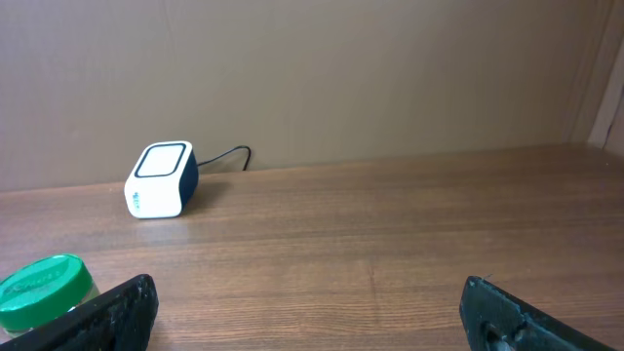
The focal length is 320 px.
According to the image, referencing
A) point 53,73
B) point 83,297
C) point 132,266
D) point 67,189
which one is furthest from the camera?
point 67,189

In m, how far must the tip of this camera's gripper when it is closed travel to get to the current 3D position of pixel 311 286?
0.264

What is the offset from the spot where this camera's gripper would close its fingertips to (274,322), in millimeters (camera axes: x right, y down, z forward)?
(-33, 108, 210)

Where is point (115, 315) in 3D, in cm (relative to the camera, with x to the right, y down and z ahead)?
(-4.7, 3.4, 7.5)

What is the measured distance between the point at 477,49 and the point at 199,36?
0.483m

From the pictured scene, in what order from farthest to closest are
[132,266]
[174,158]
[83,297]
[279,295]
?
[174,158] > [132,266] > [279,295] > [83,297]

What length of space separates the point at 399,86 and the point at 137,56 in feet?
1.540

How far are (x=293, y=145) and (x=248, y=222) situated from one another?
21.1cm

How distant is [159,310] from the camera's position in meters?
0.330

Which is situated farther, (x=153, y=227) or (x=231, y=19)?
(x=231, y=19)

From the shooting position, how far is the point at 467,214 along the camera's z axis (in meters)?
0.438

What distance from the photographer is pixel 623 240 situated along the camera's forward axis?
1.206 ft

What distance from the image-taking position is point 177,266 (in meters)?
0.392

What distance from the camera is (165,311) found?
32.8cm

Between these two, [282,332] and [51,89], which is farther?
[51,89]

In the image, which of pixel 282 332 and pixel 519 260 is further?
pixel 519 260

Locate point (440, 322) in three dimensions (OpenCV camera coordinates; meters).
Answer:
(0.121, 0.136, 0.290)

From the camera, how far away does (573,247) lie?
1.194ft

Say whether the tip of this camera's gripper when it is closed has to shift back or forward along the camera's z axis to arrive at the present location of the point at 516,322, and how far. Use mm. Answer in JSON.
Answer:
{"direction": "back", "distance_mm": 25}

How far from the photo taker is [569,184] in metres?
0.485

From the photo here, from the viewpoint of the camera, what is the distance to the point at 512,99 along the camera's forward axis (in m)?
0.586

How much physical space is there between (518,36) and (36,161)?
0.946m

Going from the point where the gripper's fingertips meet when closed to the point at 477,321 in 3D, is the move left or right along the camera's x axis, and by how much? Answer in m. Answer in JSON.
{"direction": "right", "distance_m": 0.046}

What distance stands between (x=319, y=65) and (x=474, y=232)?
0.366 metres

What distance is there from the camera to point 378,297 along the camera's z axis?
0.321m

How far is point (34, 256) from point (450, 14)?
0.735m

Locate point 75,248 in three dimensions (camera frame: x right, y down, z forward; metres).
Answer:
(-0.334, 0.105, 0.447)
